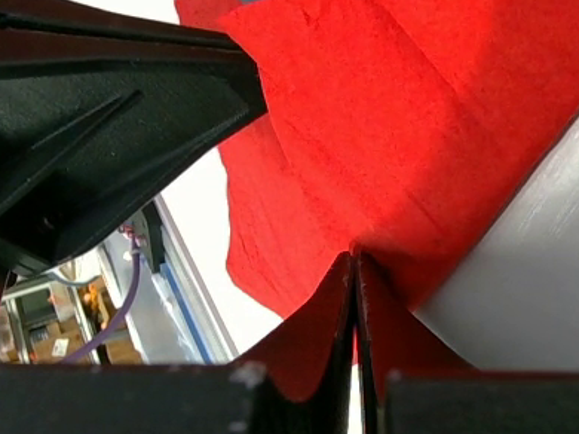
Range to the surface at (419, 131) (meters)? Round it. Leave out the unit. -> 0.11
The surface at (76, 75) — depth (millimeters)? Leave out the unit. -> 133
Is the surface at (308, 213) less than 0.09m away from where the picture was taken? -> Nope.
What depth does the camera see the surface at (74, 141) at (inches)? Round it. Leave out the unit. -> 6
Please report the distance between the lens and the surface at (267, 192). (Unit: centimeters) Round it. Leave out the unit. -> 19
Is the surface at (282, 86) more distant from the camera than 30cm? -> Nope.
